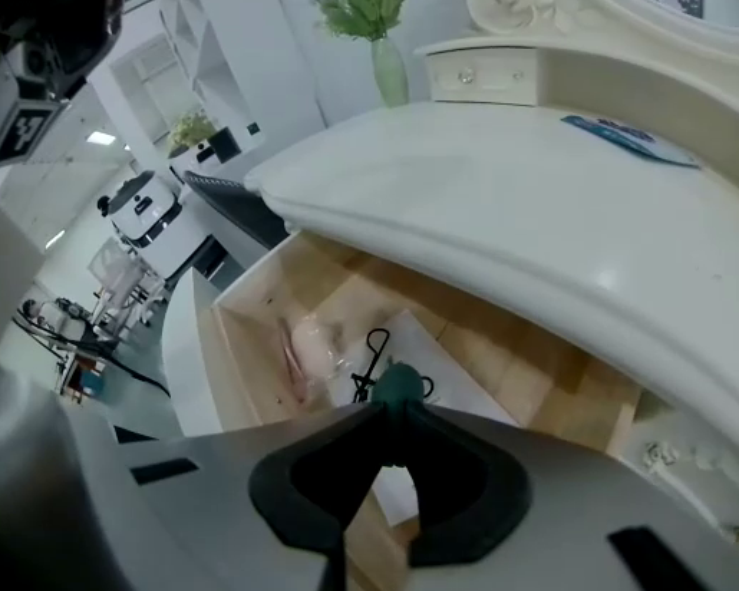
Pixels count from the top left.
<question>Locate an open wooden drawer with one point. Don't guess: give "null" if it isn't shown.</question>
<answer>column 236, row 366</answer>
<question>How much distance separates the camera from the spot at pixel column 250, row 422 in m?</question>
<answer>Around 0.114 metres</answer>
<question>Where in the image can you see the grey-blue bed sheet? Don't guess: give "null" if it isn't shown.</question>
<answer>null</answer>
<question>Report the depth value at the white sheet. [m]
Don't guess: give "null" if it isn't shown.</question>
<answer>Around 0.169 metres</answer>
<question>So how far away from us is the spot at pixel column 306, row 125 in this picture in m?</question>
<answer>Around 0.696 metres</answer>
